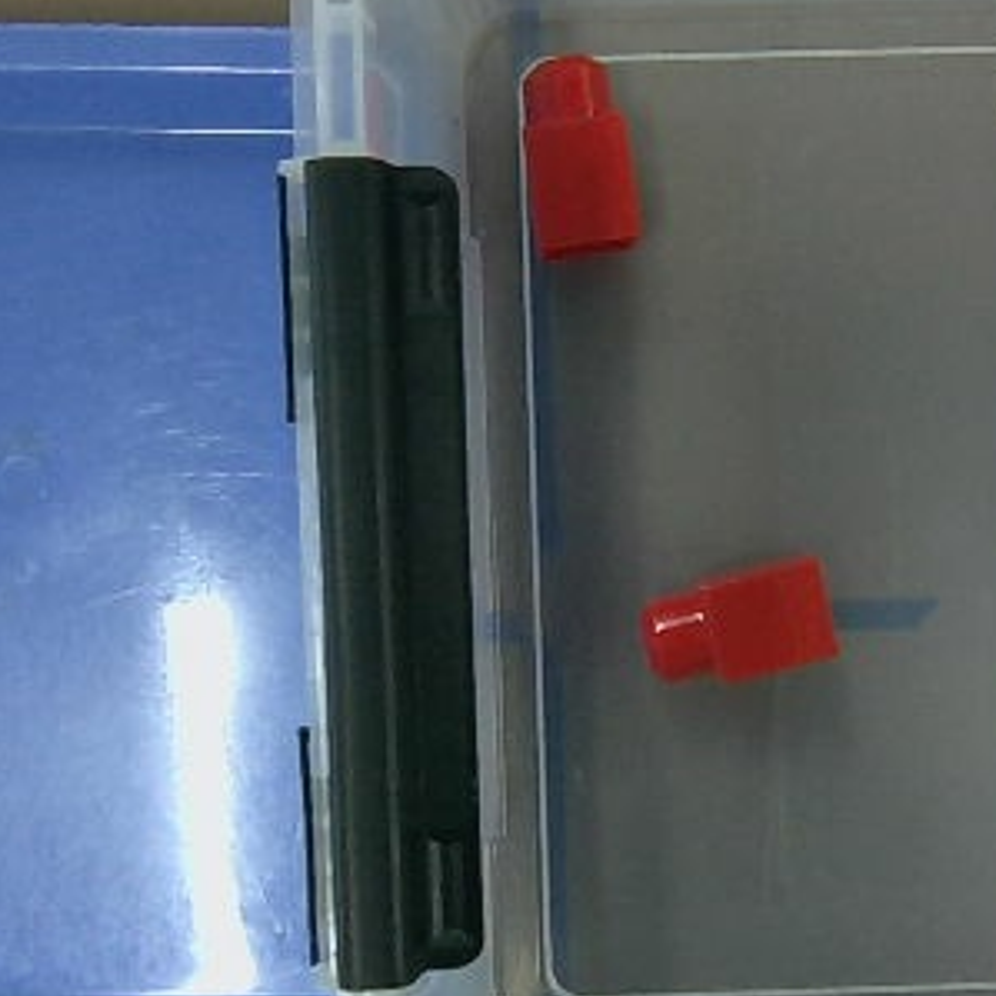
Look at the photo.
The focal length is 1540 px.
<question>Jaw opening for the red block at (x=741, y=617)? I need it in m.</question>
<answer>approximately 0.034 m</answer>
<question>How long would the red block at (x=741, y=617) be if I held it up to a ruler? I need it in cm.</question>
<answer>approximately 5.8 cm</answer>
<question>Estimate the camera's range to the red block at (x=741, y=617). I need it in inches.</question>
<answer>approximately 18.5 in</answer>
